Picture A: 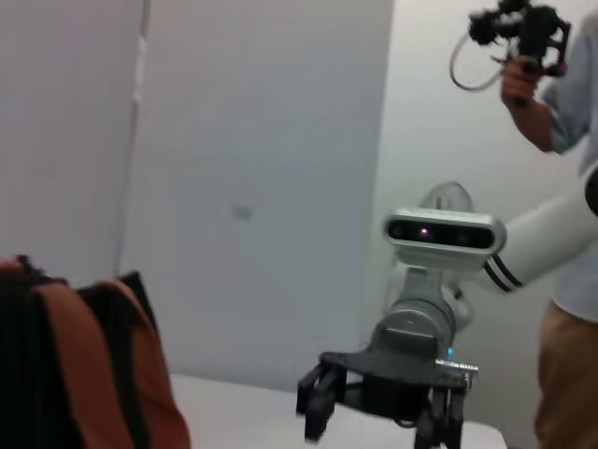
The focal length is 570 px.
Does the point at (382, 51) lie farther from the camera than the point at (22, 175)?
Yes.

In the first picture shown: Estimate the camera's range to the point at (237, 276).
Roughly 88.5 cm.

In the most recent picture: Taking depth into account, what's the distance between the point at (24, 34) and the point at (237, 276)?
Roughly 43.5 cm.

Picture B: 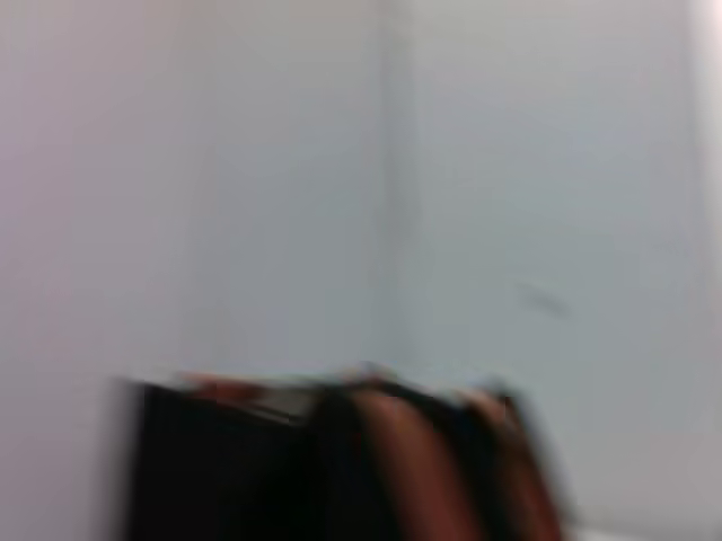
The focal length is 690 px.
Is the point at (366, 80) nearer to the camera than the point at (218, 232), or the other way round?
The point at (218, 232).

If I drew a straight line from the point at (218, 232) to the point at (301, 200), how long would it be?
Roughly 14.6 cm.

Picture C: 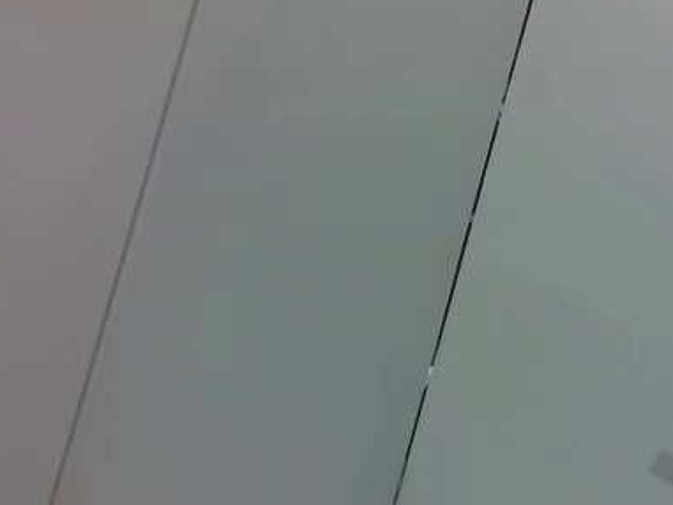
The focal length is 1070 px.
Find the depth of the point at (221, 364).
Roughly 60.0 cm.

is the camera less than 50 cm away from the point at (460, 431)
No.

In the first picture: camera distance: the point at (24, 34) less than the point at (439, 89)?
Yes.

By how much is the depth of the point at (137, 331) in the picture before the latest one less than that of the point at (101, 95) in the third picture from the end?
21.7 cm.

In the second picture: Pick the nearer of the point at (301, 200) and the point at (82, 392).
The point at (82, 392).

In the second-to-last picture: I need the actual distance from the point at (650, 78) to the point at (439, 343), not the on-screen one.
Roughly 41.6 cm.

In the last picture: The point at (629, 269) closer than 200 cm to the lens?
Yes.

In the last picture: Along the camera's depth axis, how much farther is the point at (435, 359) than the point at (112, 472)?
Roughly 29.0 cm.

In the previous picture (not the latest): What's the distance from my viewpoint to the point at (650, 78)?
Roughly 81.6 cm.

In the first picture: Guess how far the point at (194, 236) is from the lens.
Roughly 89.7 cm.

